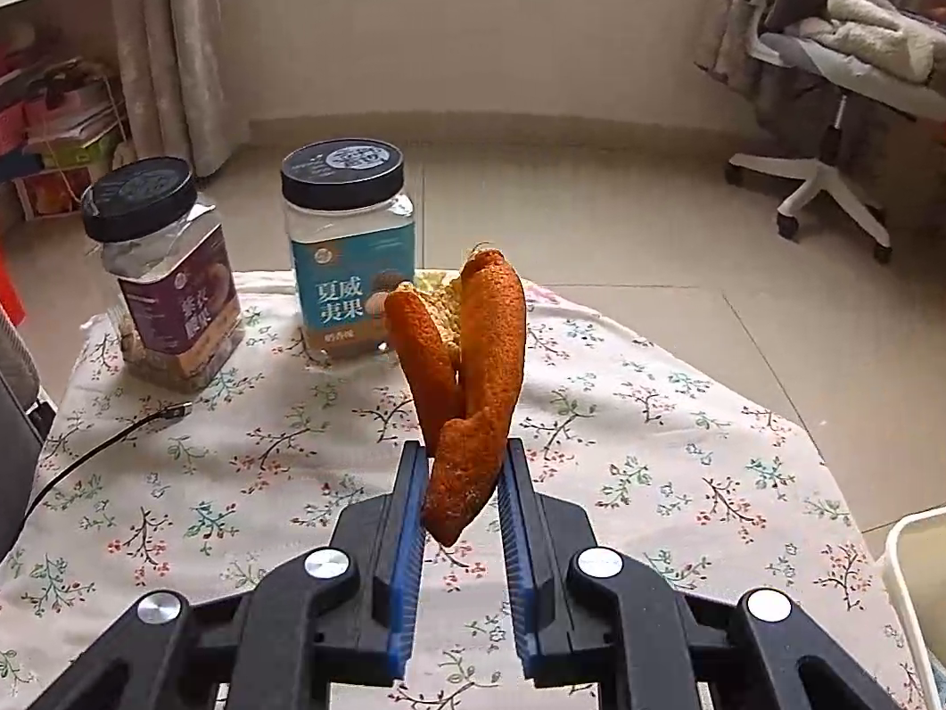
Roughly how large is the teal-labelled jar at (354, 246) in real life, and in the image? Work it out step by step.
Real span ≈ 17.4 cm
Edge pixels: (336, 139), (372, 352)
Span in pixels = √((372 − 336)² + (352 − 139)²) = 216 px
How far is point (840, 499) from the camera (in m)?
0.336
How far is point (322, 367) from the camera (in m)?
0.438
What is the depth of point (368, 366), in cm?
44.1
